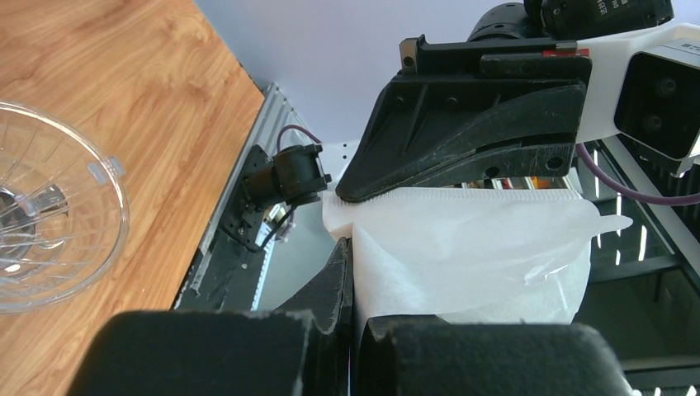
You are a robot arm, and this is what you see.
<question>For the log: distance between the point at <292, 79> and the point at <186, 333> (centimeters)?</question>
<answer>82.5 cm</answer>
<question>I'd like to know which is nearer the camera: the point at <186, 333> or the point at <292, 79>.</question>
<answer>The point at <186, 333></answer>
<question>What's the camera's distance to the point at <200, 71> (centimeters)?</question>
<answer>58.2 cm</answer>
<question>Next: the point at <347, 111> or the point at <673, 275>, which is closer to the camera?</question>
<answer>The point at <347, 111></answer>
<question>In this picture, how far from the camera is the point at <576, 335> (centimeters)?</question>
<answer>3.2 cm</answer>
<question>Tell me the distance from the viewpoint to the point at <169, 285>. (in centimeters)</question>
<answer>42.2 cm</answer>
